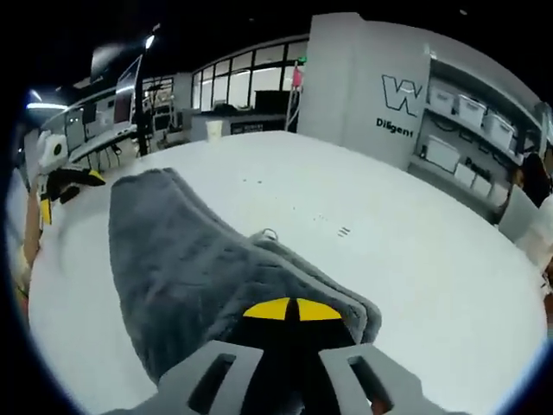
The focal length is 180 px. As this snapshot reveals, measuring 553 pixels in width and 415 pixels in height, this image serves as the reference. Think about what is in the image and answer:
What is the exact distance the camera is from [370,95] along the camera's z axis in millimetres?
1823

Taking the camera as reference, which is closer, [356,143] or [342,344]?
[342,344]

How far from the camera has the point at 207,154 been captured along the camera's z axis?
0.524m

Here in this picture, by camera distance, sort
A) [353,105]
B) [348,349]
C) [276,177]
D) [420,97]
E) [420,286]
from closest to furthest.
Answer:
[348,349] → [420,286] → [276,177] → [420,97] → [353,105]

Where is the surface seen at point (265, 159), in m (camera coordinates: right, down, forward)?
(-0.060, -0.164, 0.511)

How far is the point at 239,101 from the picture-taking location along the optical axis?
3955 mm

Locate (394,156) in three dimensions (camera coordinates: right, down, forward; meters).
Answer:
(1.399, -0.768, 1.991)

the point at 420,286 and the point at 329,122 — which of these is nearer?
the point at 420,286

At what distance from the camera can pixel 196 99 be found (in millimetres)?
4945

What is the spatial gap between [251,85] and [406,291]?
4.784m

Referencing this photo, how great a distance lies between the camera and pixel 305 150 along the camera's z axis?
2.171 feet

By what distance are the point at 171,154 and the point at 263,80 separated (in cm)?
394.2

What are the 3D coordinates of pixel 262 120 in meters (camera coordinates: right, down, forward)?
(-0.334, -1.312, 2.258)

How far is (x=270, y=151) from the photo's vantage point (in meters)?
0.585

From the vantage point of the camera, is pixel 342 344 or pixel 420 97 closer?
pixel 342 344

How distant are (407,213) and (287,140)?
0.616m

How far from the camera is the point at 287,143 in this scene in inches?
28.86

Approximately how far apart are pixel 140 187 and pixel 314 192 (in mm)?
384

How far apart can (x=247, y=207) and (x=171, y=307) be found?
0.668ft

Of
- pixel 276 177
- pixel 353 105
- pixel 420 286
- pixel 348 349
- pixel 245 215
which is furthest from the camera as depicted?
pixel 353 105

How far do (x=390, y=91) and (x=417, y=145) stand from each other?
779mm

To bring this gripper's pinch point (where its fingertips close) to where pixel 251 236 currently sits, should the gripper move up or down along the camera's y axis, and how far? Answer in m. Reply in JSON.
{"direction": "up", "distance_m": 0.029}

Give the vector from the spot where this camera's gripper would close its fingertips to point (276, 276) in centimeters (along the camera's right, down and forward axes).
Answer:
(-2.0, -0.8, 1.2)

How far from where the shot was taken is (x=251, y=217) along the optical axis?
27.4cm

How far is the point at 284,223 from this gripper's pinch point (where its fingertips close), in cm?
15.0

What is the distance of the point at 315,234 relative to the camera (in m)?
0.256

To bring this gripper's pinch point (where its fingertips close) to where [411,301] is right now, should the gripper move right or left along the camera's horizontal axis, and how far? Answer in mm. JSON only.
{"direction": "right", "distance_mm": 140}
